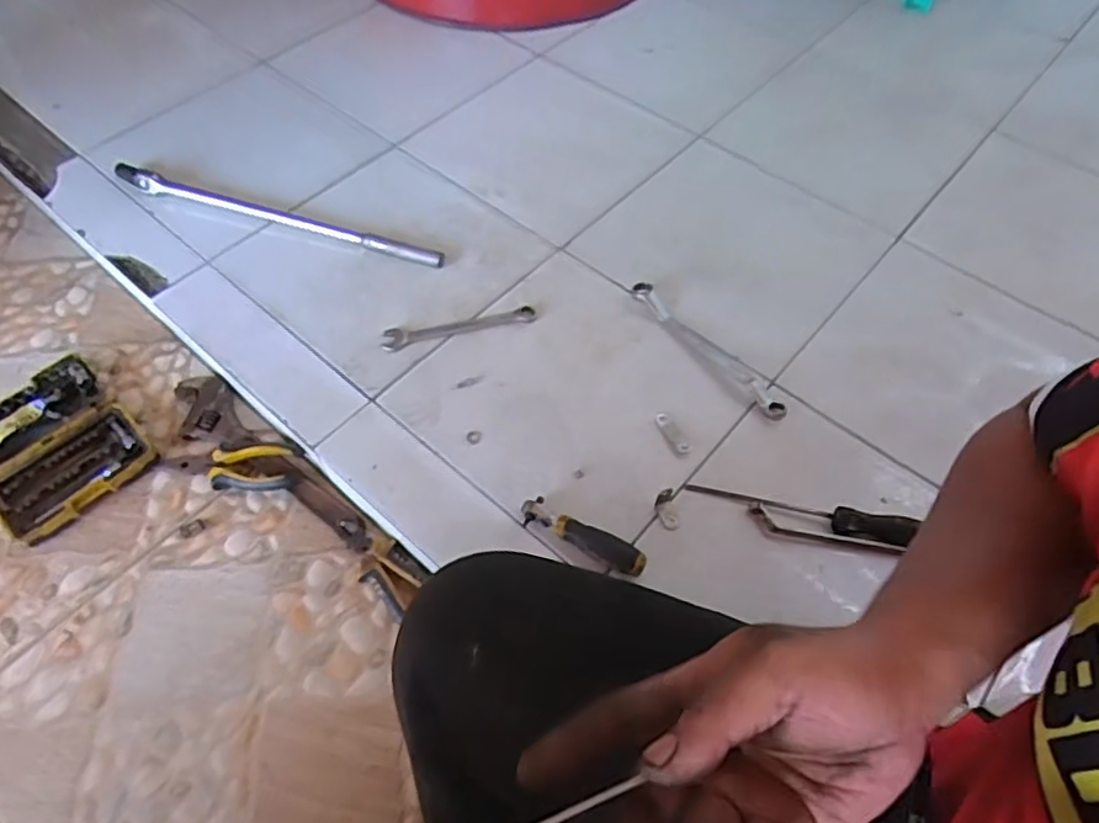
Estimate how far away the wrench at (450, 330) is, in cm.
79.8
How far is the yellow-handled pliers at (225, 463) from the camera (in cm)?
75.5
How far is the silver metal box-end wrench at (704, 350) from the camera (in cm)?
78.3
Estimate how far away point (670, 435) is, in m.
0.72
